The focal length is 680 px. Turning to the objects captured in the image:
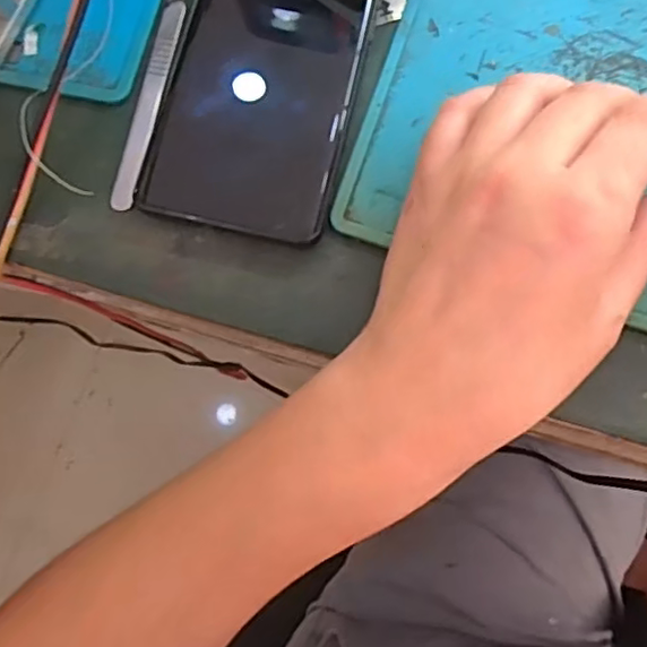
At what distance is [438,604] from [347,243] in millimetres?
283

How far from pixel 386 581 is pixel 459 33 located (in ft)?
1.146

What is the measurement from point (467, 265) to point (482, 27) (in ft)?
0.433

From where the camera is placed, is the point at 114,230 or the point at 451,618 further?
the point at 451,618

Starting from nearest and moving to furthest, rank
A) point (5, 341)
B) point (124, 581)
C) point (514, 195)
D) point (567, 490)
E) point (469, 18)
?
point (514, 195) < point (124, 581) < point (469, 18) < point (567, 490) < point (5, 341)

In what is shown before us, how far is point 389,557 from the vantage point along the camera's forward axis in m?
0.477

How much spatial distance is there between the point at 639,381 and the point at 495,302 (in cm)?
8.8

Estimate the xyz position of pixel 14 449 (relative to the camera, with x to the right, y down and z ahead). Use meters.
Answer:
(-0.485, 0.190, 1.128)

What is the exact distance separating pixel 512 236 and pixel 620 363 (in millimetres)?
87

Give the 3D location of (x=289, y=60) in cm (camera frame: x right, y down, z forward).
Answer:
(-1.5, -11.6, 28.4)

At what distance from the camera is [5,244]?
0.269m

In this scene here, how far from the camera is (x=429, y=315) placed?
0.213 meters

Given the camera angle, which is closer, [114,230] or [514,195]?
[514,195]

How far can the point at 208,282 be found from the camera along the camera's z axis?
270 millimetres

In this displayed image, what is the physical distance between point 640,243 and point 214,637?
20.5 centimetres

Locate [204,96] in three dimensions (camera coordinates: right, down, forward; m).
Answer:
(-0.050, -0.097, 0.278)

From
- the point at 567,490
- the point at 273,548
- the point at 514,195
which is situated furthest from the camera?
the point at 567,490

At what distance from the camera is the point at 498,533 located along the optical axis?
1.486 feet

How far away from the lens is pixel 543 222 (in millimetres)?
195

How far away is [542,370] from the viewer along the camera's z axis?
208 millimetres

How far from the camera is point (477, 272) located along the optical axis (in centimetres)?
20.5

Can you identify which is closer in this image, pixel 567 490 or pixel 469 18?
pixel 469 18

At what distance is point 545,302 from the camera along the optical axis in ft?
0.655
